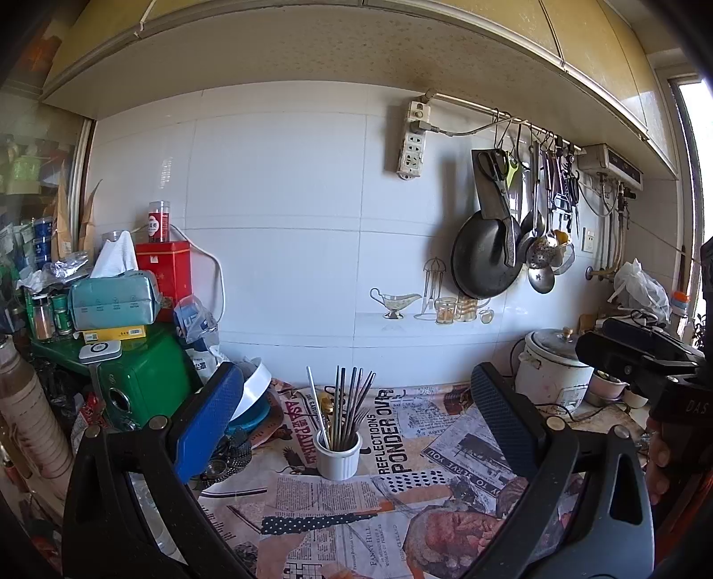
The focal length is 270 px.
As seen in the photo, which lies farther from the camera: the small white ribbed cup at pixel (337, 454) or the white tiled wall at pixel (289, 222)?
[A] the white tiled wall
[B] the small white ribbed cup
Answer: A
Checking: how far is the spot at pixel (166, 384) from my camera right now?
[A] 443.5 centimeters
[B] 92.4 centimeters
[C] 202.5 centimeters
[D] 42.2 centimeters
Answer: D
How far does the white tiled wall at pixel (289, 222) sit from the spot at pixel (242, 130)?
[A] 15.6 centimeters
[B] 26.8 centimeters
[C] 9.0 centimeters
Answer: B
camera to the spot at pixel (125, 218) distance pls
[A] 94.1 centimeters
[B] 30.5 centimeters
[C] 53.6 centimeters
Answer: C
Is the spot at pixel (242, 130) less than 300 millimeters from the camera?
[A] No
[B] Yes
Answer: A
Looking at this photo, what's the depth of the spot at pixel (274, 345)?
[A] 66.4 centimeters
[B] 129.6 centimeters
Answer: A
